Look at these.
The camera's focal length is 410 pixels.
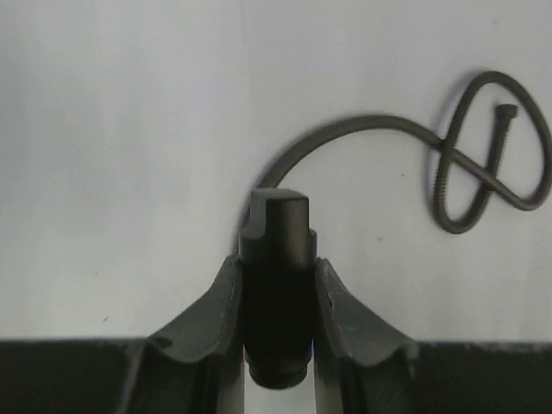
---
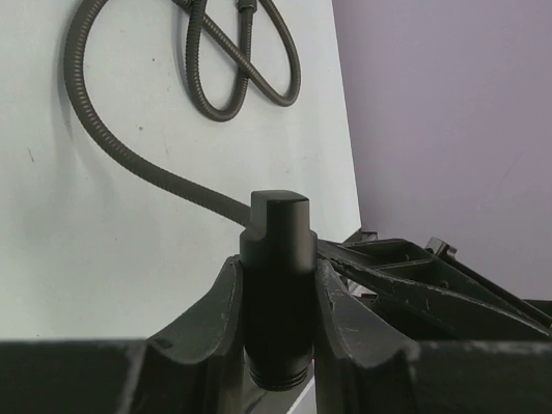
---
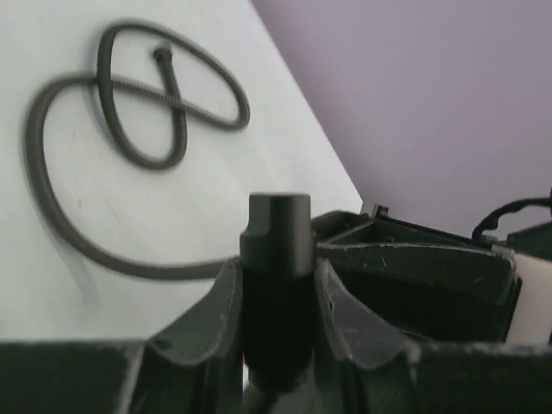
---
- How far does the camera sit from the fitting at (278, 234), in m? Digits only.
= 0.124
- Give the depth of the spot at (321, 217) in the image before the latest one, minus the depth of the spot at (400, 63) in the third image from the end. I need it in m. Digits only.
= 0.303
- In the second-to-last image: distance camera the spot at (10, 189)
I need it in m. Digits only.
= 0.277
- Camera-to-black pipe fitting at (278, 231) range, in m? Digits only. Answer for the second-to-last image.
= 0.123
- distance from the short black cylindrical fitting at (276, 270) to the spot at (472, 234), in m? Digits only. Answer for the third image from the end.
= 0.426
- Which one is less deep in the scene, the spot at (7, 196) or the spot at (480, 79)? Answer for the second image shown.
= spot at (7, 196)
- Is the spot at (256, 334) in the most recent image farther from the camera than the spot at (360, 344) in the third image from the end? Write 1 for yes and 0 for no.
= 1
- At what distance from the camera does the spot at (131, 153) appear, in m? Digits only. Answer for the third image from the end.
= 0.278
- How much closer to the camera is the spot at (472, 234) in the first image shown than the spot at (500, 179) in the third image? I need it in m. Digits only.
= 0.259
